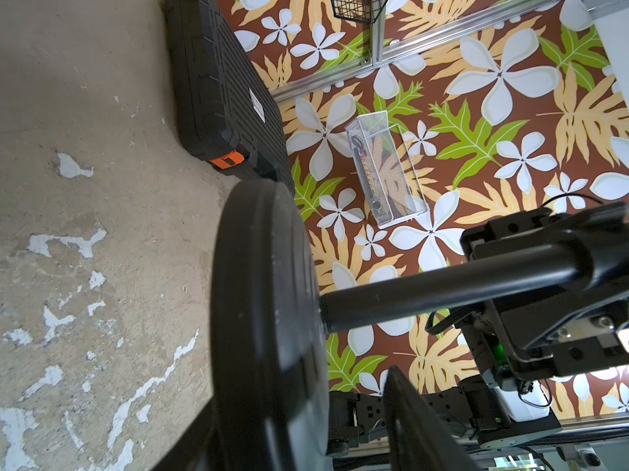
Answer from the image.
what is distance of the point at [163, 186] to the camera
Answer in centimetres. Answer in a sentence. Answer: In camera coordinates, the point at [163, 186] has a depth of 35.1cm.
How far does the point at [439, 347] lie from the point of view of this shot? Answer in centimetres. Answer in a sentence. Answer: The camera is separated from the point at [439, 347] by 73.6cm.
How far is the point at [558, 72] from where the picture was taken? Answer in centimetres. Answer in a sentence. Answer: The camera is separated from the point at [558, 72] by 68.0cm.
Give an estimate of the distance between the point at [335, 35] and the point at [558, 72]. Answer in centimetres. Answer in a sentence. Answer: In the real scene, the point at [335, 35] and the point at [558, 72] are separated by 59.6cm, point to point.
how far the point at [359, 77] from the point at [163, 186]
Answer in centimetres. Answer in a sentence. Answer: The real-world distance between the point at [359, 77] and the point at [163, 186] is approximately 69.0cm.
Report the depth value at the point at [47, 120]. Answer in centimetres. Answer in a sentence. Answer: The camera is separated from the point at [47, 120] by 23.2cm.
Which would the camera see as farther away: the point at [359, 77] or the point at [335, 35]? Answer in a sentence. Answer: Out of the point at [359, 77] and the point at [335, 35], the one further from the camera is the point at [359, 77].
